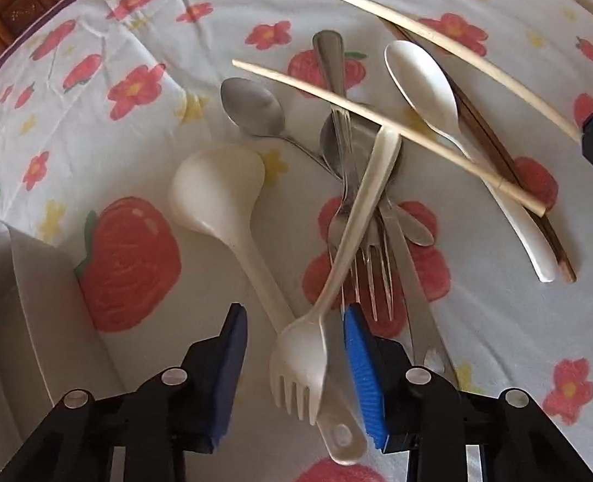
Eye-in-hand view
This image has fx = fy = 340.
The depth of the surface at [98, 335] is 159 millimeters.
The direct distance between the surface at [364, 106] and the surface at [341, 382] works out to 146 millimeters.
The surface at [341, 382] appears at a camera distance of 136 millimeters.
